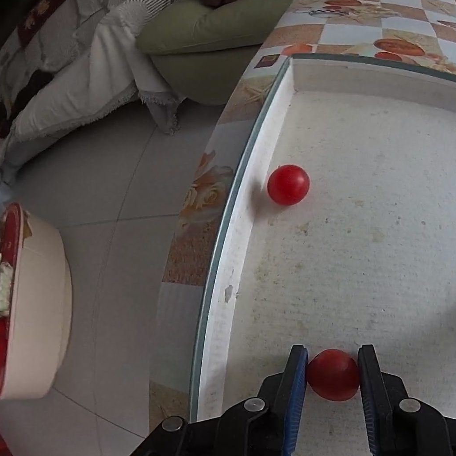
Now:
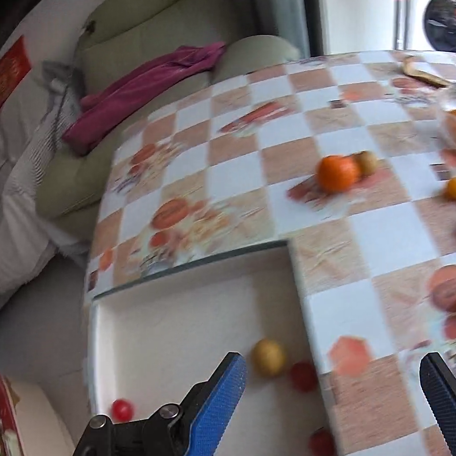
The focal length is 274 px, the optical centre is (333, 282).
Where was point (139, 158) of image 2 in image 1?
[338, 3]
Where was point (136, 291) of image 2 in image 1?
[380, 71]
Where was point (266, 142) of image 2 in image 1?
out of view
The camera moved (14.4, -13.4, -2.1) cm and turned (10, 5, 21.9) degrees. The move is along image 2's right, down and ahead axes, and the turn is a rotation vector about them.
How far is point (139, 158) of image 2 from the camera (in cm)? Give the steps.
Match in image 1: (338, 3)
Lens distortion: too large to triangulate
Depth ≈ 31.3 cm
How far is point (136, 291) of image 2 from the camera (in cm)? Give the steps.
Match in image 1: (380, 71)
Lens distortion: too large to triangulate
Depth ≈ 20.1 cm
